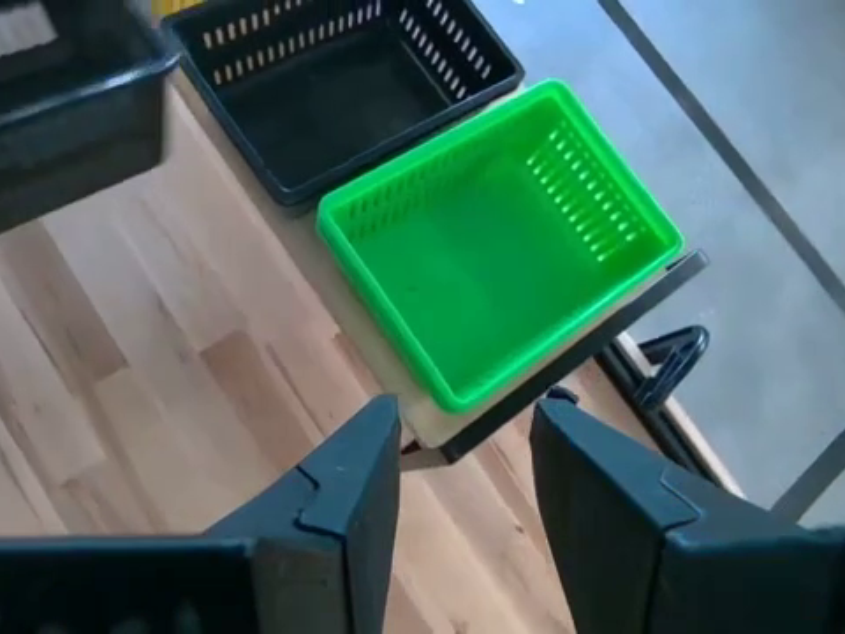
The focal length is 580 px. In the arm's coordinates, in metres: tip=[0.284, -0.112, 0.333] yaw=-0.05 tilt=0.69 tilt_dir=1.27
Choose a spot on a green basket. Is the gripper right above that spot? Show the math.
Green basket: at (502, 247)
Going straight down, the gripper lands at: (339, 477)
Error right in the picture ≈ 0.076 m
Error up in the picture ≈ 0.121 m
Picture right, in the arm's axes = (cos(yaw), sin(yaw)) = (cos(-0.05), sin(-0.05)) = (0.999, -0.050)
Picture up, in the arm's axes = (-sin(yaw), cos(yaw)) = (0.050, 0.999)
Move = error right × picture right + error up × picture up = 0.076 × (0.999, -0.050) + 0.121 × (0.050, 0.999) = (0.082, 0.117) m
New position = tip + move = (0.284, -0.112) + (0.082, 0.117) = (0.366, 0.005) m
Length of the move = √(0.082² + 0.117²) = 0.143 m
Lined up (within 0.02 m)? 0.143 ≥ 0.02, so no
